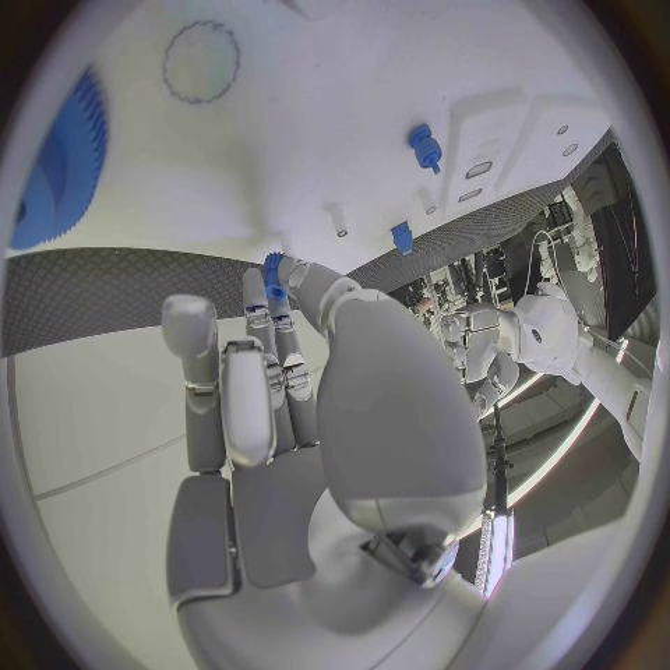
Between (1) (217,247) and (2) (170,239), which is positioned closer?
(2) (170,239)

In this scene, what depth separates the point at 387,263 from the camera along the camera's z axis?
11.59 inches

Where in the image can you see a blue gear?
[63, 159]

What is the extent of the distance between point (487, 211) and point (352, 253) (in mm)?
224

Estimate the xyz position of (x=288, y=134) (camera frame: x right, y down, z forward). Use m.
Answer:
(-0.017, -0.066, 0.060)

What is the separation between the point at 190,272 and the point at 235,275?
4.4cm

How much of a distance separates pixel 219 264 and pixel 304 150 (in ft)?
0.34

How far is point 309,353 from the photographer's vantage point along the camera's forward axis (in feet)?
3.79

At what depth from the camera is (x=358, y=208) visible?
131 mm

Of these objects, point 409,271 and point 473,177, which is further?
point 409,271

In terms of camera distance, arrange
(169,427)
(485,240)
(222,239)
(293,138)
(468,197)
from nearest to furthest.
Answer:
(293,138) → (222,239) → (468,197) → (485,240) → (169,427)

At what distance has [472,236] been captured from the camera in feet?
0.98

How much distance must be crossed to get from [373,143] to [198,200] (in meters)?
0.09

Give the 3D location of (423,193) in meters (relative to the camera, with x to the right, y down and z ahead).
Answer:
(0.077, -0.092, 0.127)

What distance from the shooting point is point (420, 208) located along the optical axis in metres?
0.15

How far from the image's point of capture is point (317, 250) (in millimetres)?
169

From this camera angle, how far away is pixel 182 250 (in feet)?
0.30

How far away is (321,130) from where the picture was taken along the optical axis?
64 mm
